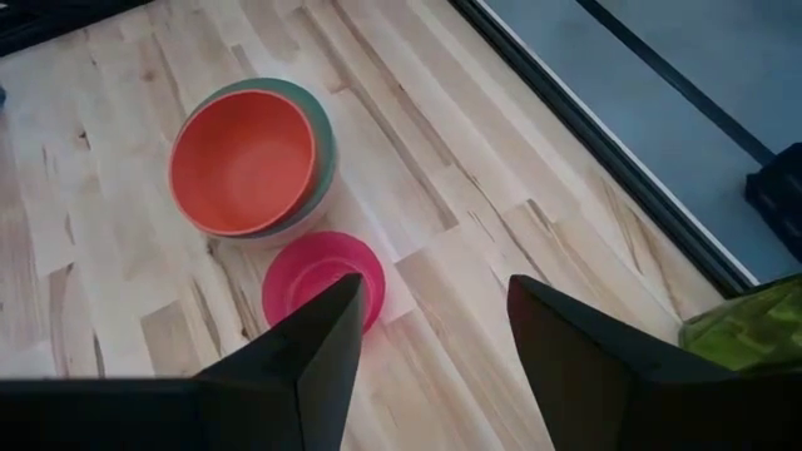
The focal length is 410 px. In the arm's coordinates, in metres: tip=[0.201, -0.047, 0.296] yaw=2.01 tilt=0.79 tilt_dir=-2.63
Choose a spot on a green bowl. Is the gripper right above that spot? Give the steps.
Green bowl: at (273, 85)
Where the gripper would land: (434, 378)
Offset right in the image ~ -0.158 m
Offset up in the image ~ 0.278 m
Image right, in the arm's axes = (cos(yaw), sin(yaw)) = (cos(2.01), sin(2.01)) = (-0.425, 0.905)
Image up, in the arm's axes = (-sin(yaw), cos(yaw)) = (-0.905, -0.425)
Move = offset right * image right + offset up * image up = -0.158 * (-0.425, 0.905) + 0.278 * (-0.905, -0.425) = (-0.184, -0.261) m
Target = tip + move = (0.201, -0.047) + (-0.184, -0.261) = (0.017, -0.308) m
Length of the move = sqrt((-0.184)**2 + (-0.261)**2) = 0.319 m
Lined up (within 0.02 m)? 0.319 >= 0.02, so no
